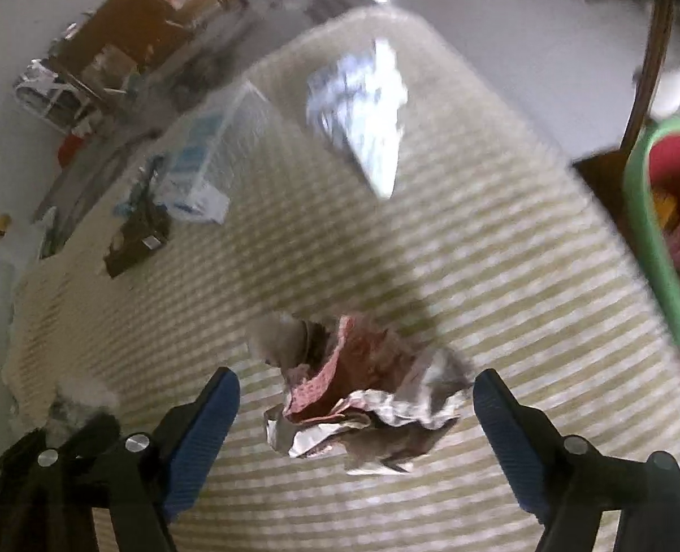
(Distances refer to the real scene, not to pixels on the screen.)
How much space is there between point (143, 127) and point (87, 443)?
41.7 cm

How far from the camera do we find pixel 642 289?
11.6 centimetres

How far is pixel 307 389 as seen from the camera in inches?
4.74

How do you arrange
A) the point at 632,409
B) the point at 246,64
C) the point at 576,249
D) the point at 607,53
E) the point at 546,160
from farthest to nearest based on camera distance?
the point at 607,53 → the point at 246,64 → the point at 546,160 → the point at 576,249 → the point at 632,409

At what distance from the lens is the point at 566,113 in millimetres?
880

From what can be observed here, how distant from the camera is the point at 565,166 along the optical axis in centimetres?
15.4

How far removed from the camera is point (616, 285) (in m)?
0.12

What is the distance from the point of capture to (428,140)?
0.19 meters

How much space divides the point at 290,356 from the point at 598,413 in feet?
0.44

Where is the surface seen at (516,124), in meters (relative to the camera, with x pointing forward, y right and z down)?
(0.171, 0.103, -0.090)

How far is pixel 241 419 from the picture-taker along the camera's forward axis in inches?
7.37

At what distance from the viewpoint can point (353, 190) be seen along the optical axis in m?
0.20

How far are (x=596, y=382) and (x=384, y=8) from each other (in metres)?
0.34

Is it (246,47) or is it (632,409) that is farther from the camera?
(246,47)

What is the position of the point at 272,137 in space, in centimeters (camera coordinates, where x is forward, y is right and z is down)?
(24.9, -5.3, -10.6)

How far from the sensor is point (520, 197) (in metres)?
0.15

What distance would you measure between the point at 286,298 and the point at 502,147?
149 mm

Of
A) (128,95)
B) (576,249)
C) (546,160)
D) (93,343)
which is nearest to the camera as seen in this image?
(576,249)

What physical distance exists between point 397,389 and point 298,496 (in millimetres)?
97

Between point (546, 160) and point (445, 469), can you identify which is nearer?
point (445, 469)

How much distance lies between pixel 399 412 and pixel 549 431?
0.05 metres

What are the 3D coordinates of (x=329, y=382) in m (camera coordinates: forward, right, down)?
(0.122, -0.004, 0.038)

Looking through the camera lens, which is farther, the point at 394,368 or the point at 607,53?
the point at 607,53
